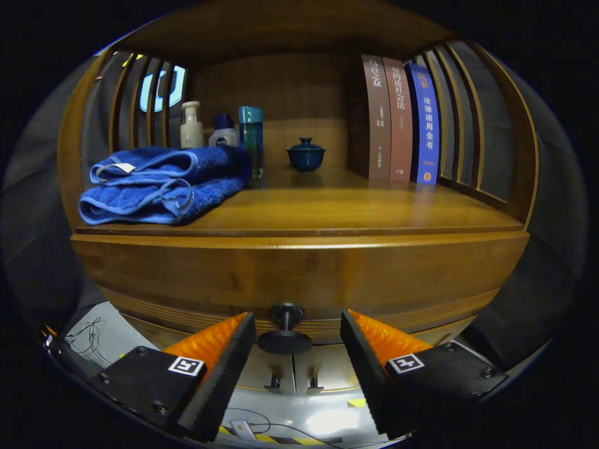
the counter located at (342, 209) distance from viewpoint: 0.166 meters
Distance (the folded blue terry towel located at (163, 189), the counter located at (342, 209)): 0.143 meters
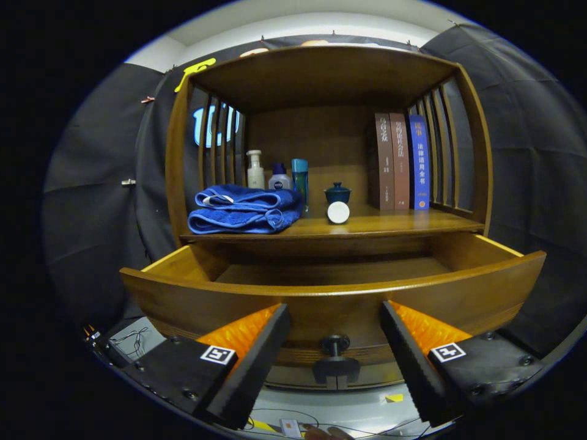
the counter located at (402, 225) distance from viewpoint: 0.282 meters
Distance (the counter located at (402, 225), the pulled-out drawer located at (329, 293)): 0.217 meters
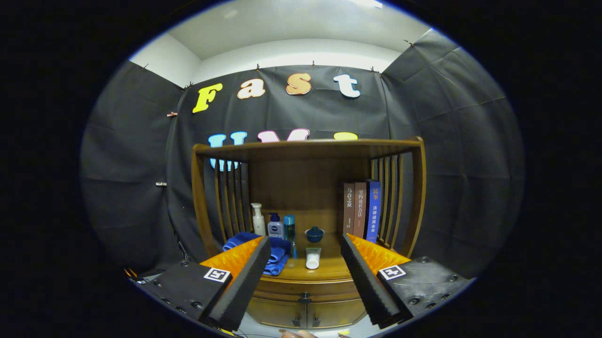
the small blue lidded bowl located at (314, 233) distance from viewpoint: 0.535 meters
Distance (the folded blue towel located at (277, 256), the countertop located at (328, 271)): 0.153 meters
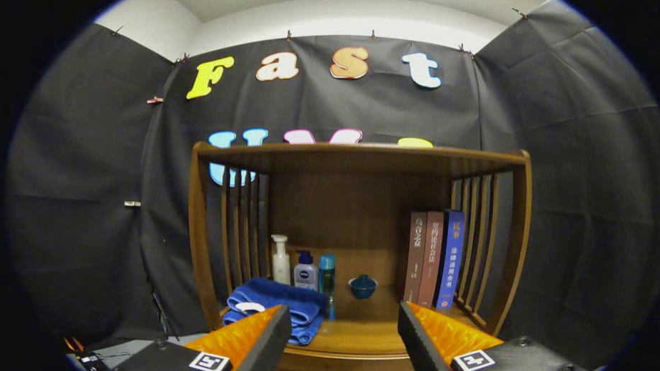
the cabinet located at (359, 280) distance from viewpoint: 0.550 meters
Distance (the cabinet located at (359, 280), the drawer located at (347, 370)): 0.289 meters
